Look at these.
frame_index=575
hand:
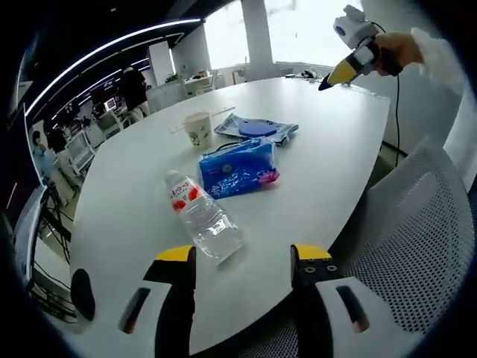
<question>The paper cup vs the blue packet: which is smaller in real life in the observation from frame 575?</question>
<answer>The paper cup</answer>
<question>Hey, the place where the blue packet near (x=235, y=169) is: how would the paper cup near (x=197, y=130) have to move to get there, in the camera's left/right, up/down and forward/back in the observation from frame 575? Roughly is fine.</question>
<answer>Right: 0.10 meters, down: 0.10 meters, back: 0.08 meters</answer>
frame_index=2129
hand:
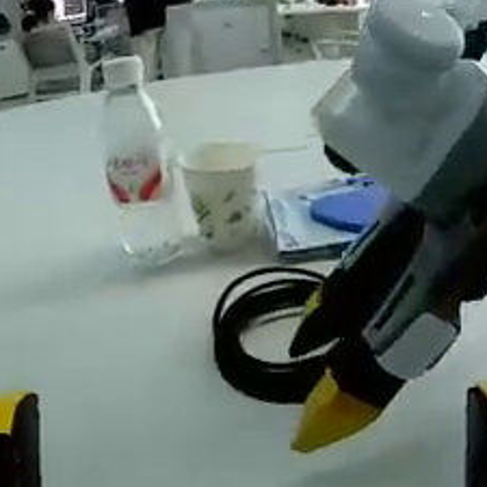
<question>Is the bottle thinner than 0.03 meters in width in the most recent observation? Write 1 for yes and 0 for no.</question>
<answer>0</answer>
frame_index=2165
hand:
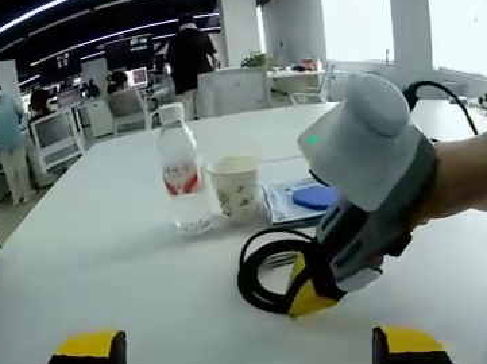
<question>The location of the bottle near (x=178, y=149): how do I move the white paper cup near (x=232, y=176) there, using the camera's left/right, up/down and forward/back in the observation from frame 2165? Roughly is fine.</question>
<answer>Left: 0.07 meters, up: 0.03 meters, back: 0.02 meters</answer>
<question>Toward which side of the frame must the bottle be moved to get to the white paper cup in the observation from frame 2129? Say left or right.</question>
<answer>Right</answer>
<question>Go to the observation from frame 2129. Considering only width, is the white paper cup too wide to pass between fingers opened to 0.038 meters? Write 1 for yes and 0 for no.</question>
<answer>1</answer>
